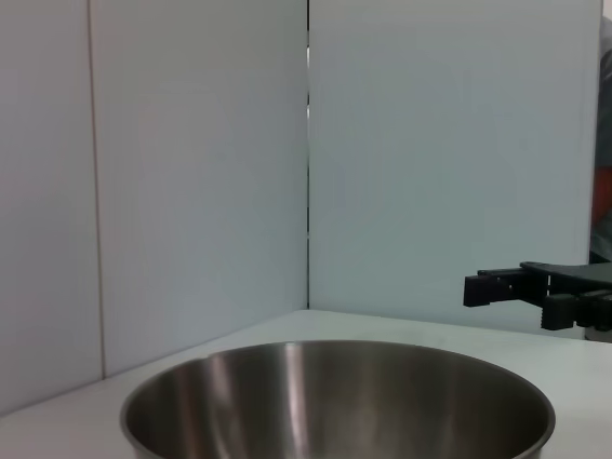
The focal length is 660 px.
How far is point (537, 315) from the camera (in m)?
0.870
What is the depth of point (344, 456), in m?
0.431
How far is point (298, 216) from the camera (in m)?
0.984
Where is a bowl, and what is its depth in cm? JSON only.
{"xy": [334, 433], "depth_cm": 43.5}
